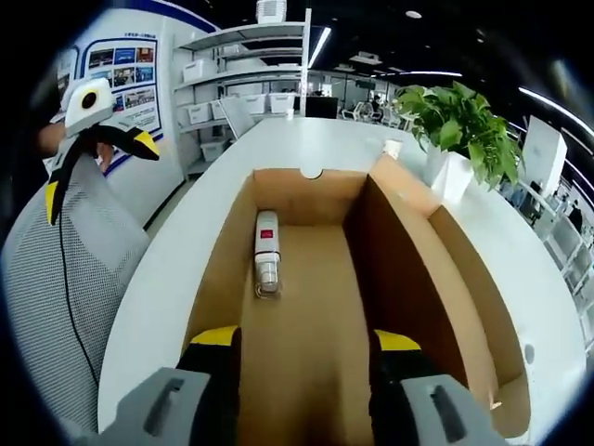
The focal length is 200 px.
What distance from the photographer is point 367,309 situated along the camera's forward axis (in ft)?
0.631

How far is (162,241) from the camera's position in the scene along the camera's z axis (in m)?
0.256

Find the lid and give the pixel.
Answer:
(472, 308)

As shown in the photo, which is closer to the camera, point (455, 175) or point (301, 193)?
point (301, 193)

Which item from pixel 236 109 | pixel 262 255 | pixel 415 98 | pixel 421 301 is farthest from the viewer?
pixel 236 109

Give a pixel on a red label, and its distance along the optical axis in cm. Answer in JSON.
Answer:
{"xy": [266, 234], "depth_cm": 22.8}

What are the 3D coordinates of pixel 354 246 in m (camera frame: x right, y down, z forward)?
(0.065, 0.009, 0.259)

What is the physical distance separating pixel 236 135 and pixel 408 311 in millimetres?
924

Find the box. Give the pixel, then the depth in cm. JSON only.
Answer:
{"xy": [306, 308], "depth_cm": 19.4}

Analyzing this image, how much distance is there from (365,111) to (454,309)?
5651 mm

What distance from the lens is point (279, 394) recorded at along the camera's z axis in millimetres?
127

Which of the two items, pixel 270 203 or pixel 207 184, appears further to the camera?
pixel 207 184

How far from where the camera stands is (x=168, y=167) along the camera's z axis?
1633mm

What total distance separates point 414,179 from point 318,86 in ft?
18.791

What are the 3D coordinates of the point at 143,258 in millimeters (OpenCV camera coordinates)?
(-252, 29, 227)

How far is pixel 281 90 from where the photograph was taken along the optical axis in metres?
3.890

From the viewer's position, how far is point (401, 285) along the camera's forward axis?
152 mm

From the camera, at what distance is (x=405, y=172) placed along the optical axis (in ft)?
0.801

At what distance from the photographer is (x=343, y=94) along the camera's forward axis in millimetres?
4306

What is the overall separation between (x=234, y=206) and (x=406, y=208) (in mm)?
202
